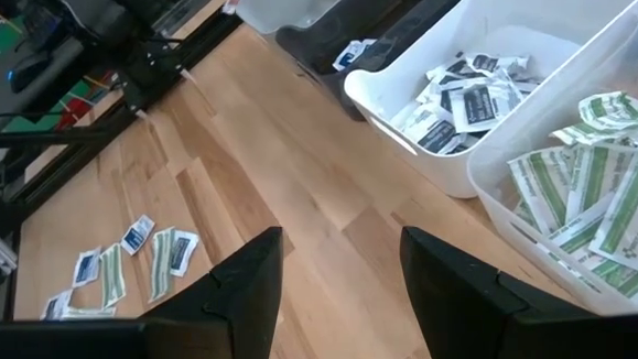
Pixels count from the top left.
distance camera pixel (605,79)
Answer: The z-distance from the camera to pixel (605,79) is 255 millimetres.
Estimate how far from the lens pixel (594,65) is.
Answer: The camera sees pixel (594,65) at a depth of 241 millimetres.
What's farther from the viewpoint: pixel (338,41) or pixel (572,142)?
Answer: Of pixel (338,41) and pixel (572,142), the camera is farther from pixel (338,41).
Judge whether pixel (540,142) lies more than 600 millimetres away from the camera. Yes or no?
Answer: no
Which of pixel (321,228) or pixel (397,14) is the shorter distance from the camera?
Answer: In the comparison between pixel (321,228) and pixel (397,14), the closer to the camera is pixel (321,228).
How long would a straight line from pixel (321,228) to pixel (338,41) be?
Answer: Taking depth into account, pixel (321,228) and pixel (338,41) are 247 millimetres apart.
